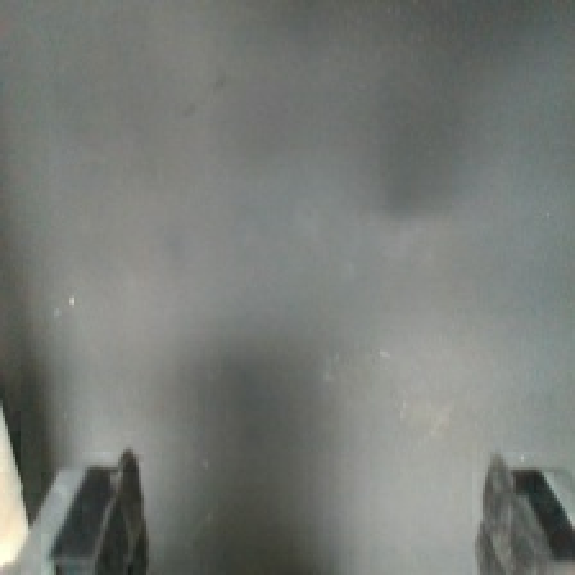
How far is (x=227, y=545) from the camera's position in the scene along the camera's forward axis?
14.3 centimetres

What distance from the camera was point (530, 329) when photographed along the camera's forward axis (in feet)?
0.397

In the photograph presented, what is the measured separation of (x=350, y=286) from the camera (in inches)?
4.74

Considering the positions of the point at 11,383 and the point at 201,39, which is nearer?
the point at 201,39

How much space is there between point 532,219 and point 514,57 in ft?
0.086

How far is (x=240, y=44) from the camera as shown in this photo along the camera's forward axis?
107 mm

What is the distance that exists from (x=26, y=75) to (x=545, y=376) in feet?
0.518

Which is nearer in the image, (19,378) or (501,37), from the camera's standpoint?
(501,37)

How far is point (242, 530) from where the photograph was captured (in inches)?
5.57

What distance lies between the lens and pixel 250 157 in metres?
0.113

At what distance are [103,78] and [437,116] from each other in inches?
3.55

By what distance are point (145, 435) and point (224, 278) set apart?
4.3 cm

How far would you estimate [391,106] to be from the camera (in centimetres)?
10.9

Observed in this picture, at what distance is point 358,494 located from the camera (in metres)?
0.136

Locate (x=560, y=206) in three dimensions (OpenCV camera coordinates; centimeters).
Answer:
(7.5, -1.2, 11.3)

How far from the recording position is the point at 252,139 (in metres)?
0.112

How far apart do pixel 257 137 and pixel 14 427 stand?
0.100 m

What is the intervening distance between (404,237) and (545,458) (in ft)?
0.210

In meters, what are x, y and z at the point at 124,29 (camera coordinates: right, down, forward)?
(-0.044, -0.038, 0.107)

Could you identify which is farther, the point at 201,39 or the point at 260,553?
the point at 260,553

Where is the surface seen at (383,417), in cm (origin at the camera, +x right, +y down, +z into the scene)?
(2.9, 2.4, 12.9)
